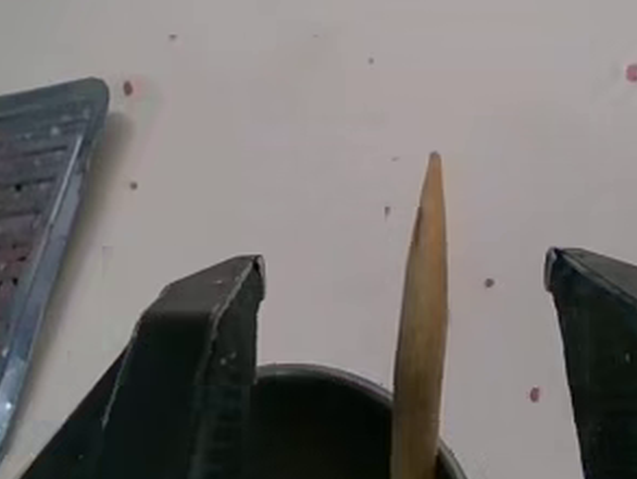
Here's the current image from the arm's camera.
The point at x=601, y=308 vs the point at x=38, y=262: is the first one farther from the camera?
no
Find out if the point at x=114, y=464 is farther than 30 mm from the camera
yes
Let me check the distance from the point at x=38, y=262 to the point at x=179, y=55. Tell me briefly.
Just about 95 mm.
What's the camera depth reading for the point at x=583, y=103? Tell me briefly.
Roughly 215 mm from the viewpoint.
